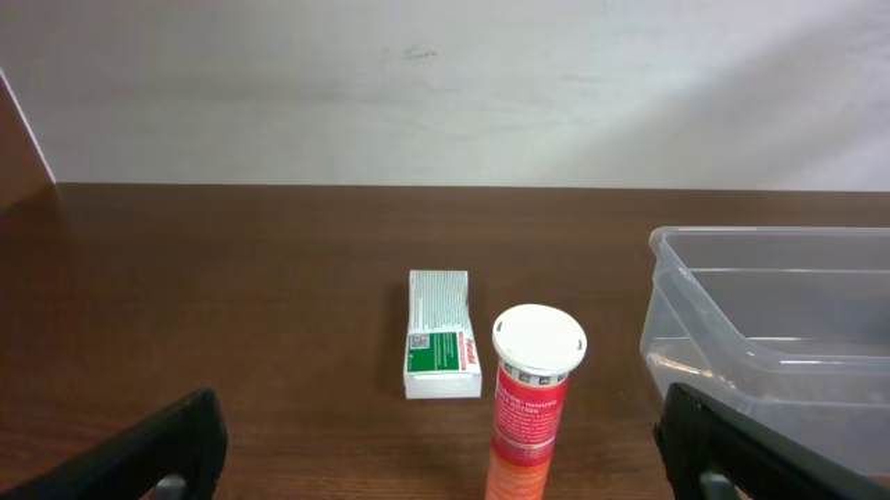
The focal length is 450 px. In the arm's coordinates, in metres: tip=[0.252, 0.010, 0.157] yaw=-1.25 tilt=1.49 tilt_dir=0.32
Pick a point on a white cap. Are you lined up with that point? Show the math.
White cap: pixel (538, 334)
Going straight down, the gripper lands: below the picture
Gap right in the picture: about 0.035 m
Gap up in the picture: about 0.061 m
Picture right, in the arm's axes = (cos(yaw), sin(yaw)) = (cos(-1.25), sin(-1.25)) = (0.315, -0.949)
Picture up, in the arm's axes = (-sin(yaw), cos(yaw)) = (0.949, 0.315)
Move = gap right * picture right + gap up * picture up = 0.035 * (0.315, -0.949) + 0.061 * (0.949, 0.315) = (0.069, -0.014) m
Target = tip + move = (0.252, 0.010) + (0.069, -0.014) = (0.321, -0.004) m
Distance to move = sqrt(0.069^2 + (-0.014)^2) = 0.070 m
Lined up (within 0.02 m)? 0.070 >= 0.02, so no
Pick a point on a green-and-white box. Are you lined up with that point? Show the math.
Green-and-white box: pixel (442, 370)
Going straight down, the gripper lands: below the picture
Gap right in the picture: about 0.000 m
Gap up in the picture: about 0.150 m
Picture right, in the arm's axes = (cos(yaw), sin(yaw)) = (cos(-1.25), sin(-1.25)) = (0.315, -0.949)
Picture up, in the arm's axes = (-sin(yaw), cos(yaw)) = (0.949, 0.315)
Move = gap right * picture right + gap up * picture up = 0.000 * (0.315, -0.949) + 0.150 * (0.949, 0.315) = (0.142, 0.047) m
Target = tip + move = (0.252, 0.010) + (0.142, 0.047) = (0.394, 0.057) m
Distance to move = sqrt(0.142^2 + 0.047^2) = 0.150 m
Lined up (within 0.02 m)? 0.150 >= 0.02, so no
